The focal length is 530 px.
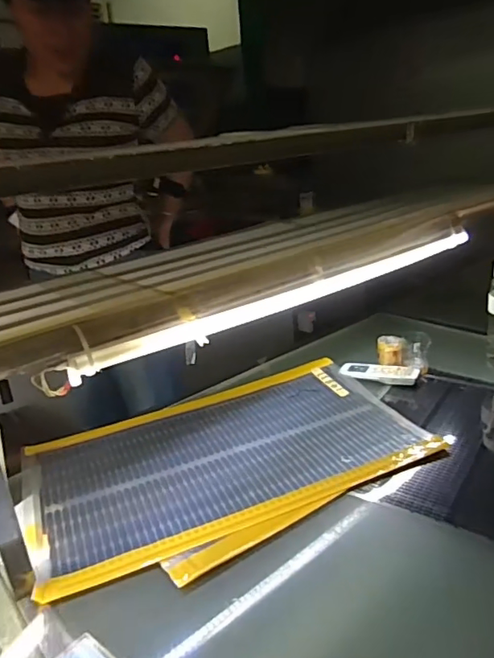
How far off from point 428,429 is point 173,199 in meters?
0.889

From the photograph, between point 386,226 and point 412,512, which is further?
point 386,226

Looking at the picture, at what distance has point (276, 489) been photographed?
819mm

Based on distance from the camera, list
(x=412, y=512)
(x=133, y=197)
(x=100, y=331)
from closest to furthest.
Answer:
(x=100, y=331), (x=412, y=512), (x=133, y=197)

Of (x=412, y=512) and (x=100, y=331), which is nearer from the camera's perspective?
(x=100, y=331)

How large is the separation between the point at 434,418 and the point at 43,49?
1097mm

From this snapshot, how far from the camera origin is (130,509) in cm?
80.8

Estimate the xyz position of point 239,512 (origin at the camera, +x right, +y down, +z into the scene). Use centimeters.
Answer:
(-1.1, 26.5, 76.6)

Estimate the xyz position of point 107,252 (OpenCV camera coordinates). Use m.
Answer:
(-0.331, -0.182, 1.256)

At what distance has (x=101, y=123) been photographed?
1178mm

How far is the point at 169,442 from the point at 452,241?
0.734 meters

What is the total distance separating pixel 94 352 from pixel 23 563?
0.925 feet

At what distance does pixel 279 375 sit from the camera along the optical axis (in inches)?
47.40

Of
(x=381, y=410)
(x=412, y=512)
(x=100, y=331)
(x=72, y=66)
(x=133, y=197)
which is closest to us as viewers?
(x=100, y=331)

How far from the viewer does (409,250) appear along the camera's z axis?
1.036 m

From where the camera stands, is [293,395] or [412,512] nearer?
[412,512]

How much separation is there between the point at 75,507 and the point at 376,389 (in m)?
0.626

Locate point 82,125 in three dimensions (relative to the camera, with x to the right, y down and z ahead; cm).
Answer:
(-36.3, -45.1, 116.9)

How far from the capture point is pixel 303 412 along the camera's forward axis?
1.030 m

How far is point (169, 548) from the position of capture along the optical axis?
71.3cm

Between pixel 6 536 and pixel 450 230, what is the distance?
39.54 inches

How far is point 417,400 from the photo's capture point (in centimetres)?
109.5

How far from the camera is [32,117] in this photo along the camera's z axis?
1.201 meters
